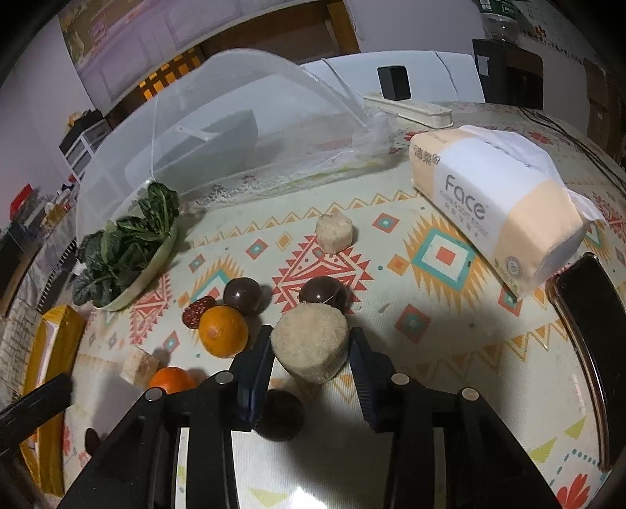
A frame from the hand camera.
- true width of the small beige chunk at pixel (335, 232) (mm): 30
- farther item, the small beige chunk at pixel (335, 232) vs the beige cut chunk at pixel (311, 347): small beige chunk
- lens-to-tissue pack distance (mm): 99
